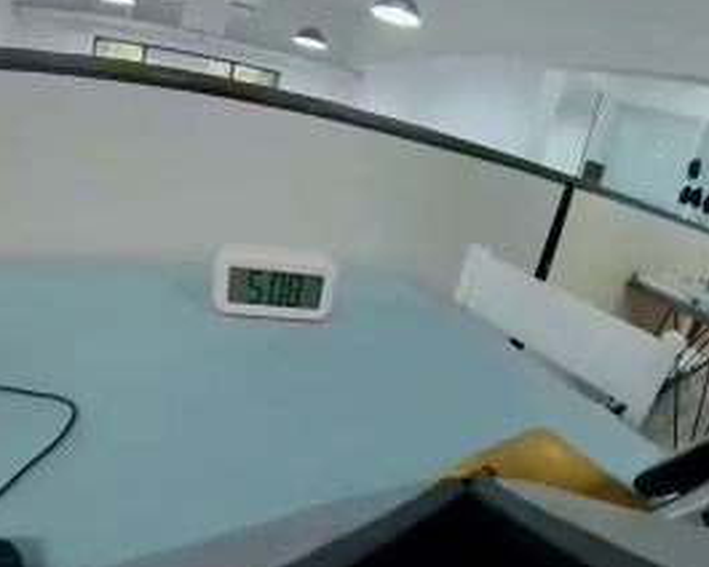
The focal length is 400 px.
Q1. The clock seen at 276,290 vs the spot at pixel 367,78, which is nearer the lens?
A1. The clock seen at 276,290.

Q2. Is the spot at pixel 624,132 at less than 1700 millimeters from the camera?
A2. No.

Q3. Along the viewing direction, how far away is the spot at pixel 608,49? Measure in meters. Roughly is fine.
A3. 2.74 meters.

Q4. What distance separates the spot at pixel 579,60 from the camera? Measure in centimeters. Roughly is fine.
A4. 301 centimeters.

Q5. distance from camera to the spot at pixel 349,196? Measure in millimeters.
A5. 689 millimeters.

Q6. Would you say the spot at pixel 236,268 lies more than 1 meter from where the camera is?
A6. No.

